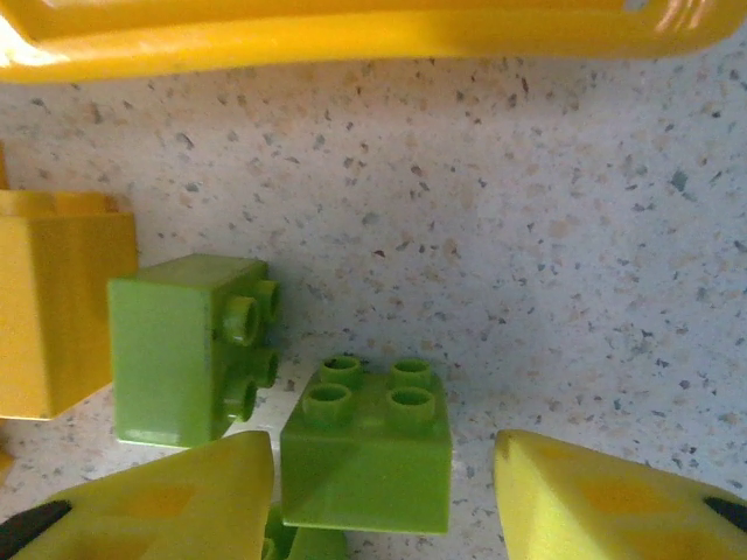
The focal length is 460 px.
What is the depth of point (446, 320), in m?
0.108
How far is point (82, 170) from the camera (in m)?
0.108
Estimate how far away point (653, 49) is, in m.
0.066
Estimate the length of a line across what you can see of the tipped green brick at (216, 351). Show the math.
Real span ~ 3.3 cm
Opposite edges: (111, 351), (276, 351)
Span in pixels = 276 - 111 = 165 px
